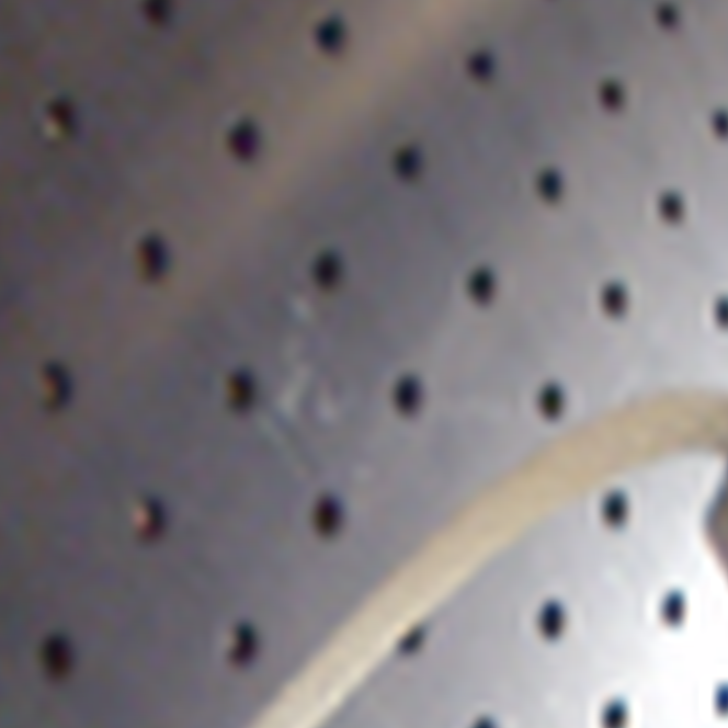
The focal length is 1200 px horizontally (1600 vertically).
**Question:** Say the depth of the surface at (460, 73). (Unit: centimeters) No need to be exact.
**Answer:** ~24 centimeters

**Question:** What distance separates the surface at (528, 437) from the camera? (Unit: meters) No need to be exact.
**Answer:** ~0.24 meters

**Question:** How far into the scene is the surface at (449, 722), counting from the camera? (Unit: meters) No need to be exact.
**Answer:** ~0.23 meters

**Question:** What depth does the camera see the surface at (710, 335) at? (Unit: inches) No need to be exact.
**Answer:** ~11 inches

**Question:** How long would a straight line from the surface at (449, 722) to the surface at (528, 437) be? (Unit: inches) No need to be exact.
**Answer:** ~2 inches

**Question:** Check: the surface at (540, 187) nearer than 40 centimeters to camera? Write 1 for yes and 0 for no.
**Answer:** 1

